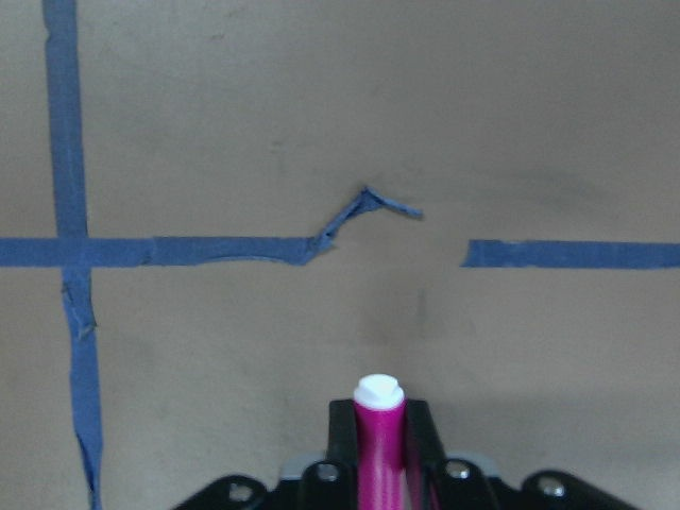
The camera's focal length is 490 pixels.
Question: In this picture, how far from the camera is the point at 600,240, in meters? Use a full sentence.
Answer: Seen from the camera, the point at 600,240 lies at a depth of 0.179 meters.

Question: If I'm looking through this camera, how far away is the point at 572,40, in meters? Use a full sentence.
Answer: The image puts the point at 572,40 at a depth of 0.166 meters.

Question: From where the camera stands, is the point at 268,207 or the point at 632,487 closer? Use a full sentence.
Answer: Of the point at 268,207 and the point at 632,487, nearest the camera position is the point at 268,207.

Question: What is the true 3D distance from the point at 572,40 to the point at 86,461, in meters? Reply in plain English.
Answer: Straight-line distance, the point at 572,40 to the point at 86,461: 0.228 meters.

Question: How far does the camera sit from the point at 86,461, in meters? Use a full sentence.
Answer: In this image, the depth of the point at 86,461 is roughly 0.179 meters.

